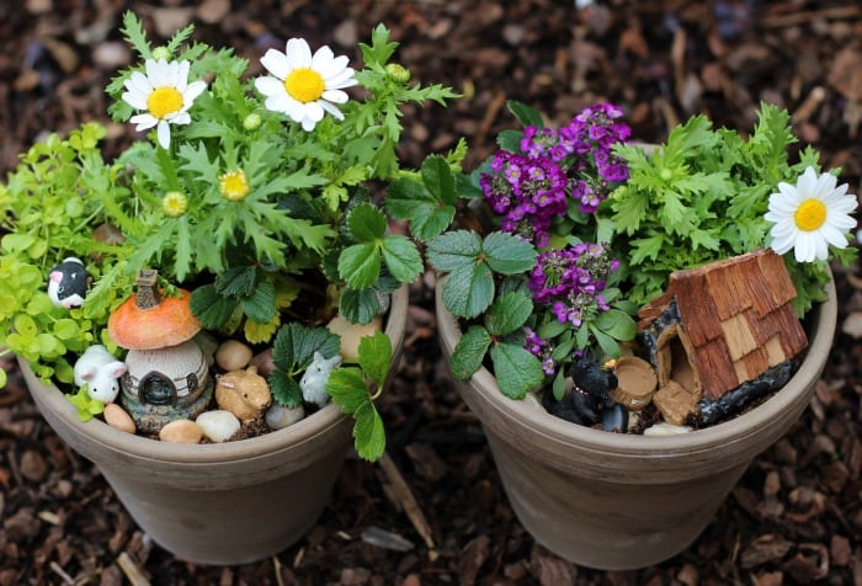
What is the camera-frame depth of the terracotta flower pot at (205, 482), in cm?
94.6
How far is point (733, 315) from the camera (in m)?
0.921
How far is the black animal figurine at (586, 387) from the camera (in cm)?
93.0
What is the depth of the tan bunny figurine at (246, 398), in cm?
93.3
